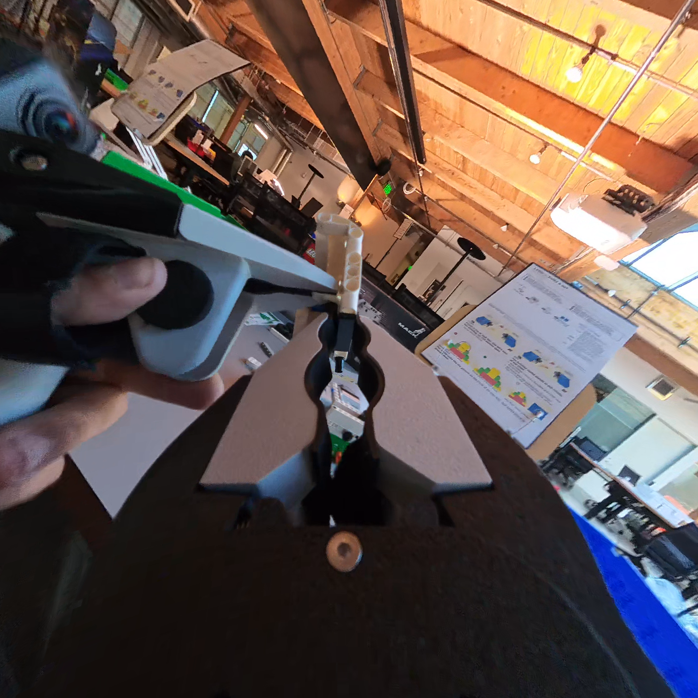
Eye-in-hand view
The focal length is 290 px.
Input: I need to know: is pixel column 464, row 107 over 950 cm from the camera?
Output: Nope.
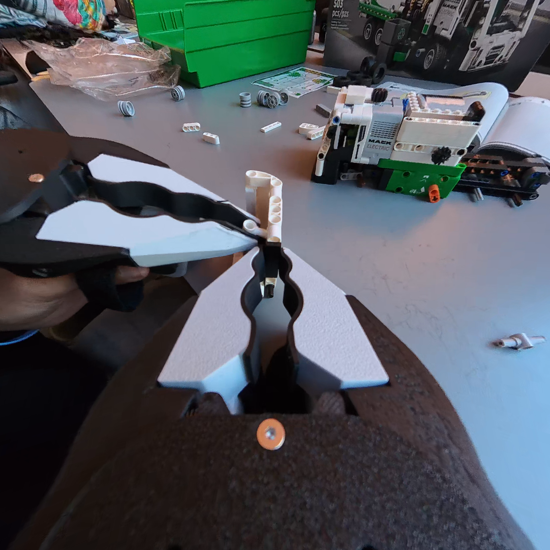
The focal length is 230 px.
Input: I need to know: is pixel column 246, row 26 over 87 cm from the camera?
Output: Nope.
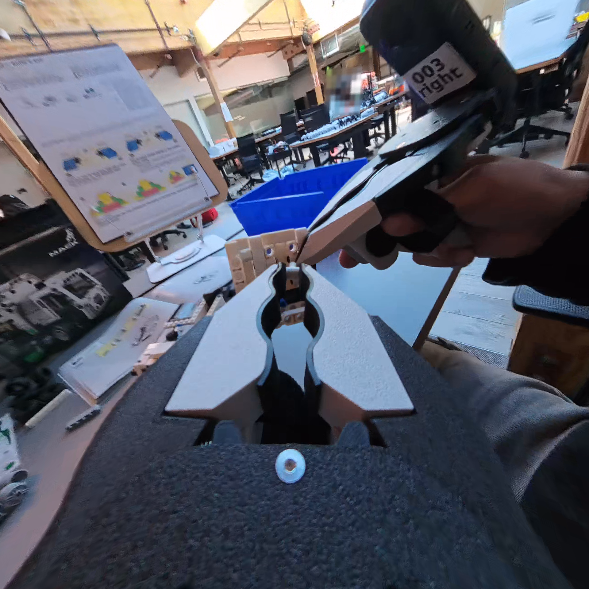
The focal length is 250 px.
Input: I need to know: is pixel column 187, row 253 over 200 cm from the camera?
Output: Nope.
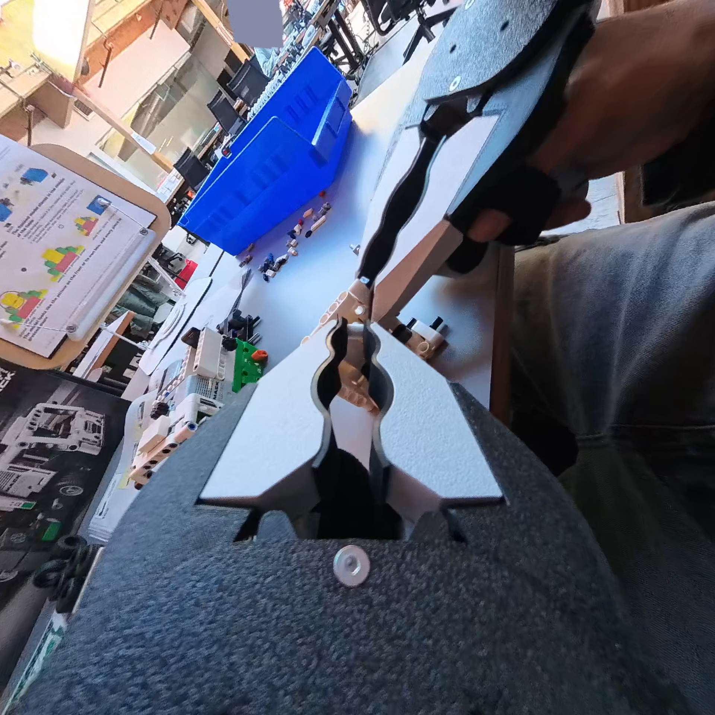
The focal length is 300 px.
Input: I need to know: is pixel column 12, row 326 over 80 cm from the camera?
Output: Nope.
